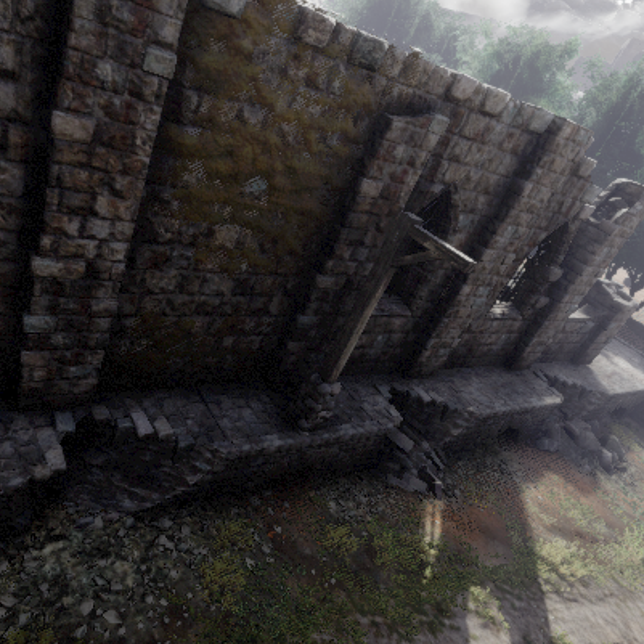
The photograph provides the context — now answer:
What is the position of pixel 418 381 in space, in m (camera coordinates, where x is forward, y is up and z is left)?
(14.94, -1.69, -2.58)

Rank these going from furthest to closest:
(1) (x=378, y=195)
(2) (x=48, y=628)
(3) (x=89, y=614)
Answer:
(1) (x=378, y=195) > (3) (x=89, y=614) > (2) (x=48, y=628)

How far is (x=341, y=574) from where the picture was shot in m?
9.56

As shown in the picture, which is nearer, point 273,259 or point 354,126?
point 354,126

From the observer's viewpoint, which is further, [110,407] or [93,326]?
[110,407]

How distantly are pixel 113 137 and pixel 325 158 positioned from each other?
380cm

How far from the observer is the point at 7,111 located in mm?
5766

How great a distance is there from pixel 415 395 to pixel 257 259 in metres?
6.64

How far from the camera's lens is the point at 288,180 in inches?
348

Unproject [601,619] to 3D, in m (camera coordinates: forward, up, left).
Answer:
(11.99, -6.47, -5.93)

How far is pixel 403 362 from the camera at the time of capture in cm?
1471

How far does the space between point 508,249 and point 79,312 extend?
1032 centimetres

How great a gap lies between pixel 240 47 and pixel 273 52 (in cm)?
56

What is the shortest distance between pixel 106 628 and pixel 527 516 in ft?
36.8

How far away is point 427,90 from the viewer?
31.2 ft

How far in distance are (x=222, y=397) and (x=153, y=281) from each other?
3.22m

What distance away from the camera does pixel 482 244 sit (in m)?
13.0

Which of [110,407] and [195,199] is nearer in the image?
[195,199]

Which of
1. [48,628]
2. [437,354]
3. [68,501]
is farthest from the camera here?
[437,354]

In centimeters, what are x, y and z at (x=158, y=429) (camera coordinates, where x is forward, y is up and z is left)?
(889, -195, 299)

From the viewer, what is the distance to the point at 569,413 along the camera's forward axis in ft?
64.0

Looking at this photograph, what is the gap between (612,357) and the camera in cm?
2458

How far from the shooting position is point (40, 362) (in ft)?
24.9
